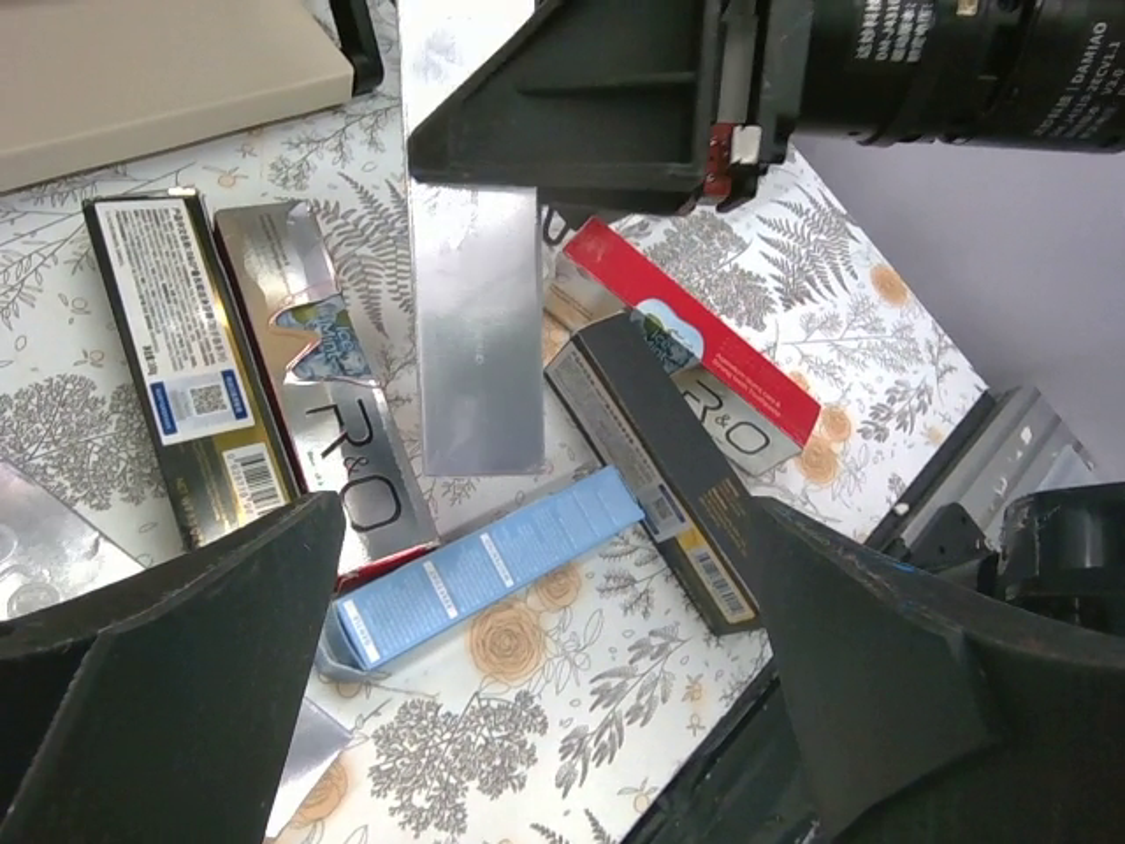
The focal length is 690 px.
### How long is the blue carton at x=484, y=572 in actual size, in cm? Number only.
16.1

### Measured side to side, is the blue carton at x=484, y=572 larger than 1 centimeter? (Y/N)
Y

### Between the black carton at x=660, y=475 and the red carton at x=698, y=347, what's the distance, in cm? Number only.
8.7

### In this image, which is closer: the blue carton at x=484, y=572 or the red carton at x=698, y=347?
blue carton

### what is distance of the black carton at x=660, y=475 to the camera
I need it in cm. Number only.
36.7

